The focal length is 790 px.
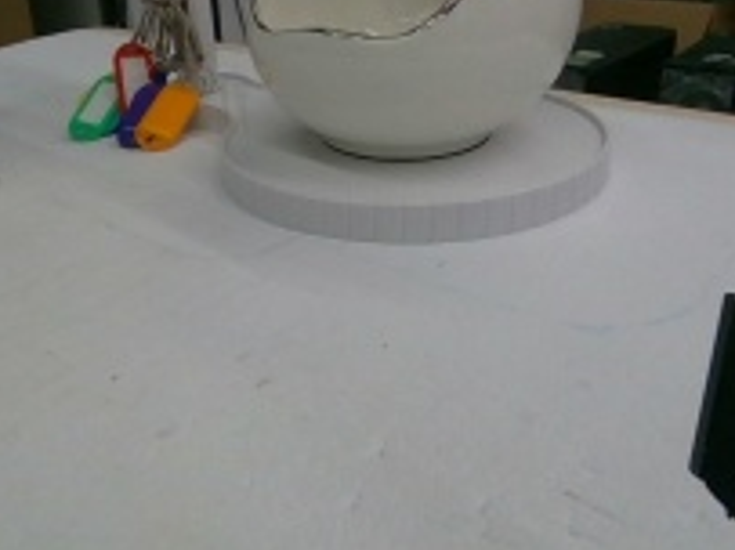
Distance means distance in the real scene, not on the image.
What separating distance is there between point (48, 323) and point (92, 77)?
34.7cm

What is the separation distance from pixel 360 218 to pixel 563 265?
7.2 cm

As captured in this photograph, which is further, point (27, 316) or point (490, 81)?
point (490, 81)

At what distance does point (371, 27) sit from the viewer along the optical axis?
0.381m

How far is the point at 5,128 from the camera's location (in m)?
0.443

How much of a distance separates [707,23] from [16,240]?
2497 millimetres

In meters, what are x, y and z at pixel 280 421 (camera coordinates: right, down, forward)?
(-0.023, 0.038, 0.204)

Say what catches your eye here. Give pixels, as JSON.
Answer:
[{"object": "white egg-shaped bowl", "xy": [410, 27]}]

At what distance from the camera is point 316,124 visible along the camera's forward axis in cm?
32.5

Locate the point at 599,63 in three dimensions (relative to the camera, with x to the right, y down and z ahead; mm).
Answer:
(451, -422, 1680)

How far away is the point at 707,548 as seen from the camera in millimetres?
170

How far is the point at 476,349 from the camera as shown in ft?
0.767

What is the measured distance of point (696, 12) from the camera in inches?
97.60

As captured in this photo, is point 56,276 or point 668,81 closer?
point 56,276

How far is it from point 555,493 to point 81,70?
0.495 metres

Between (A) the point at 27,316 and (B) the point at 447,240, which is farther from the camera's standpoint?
(B) the point at 447,240

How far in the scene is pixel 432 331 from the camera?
0.243 meters

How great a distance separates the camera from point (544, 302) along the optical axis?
0.256 meters
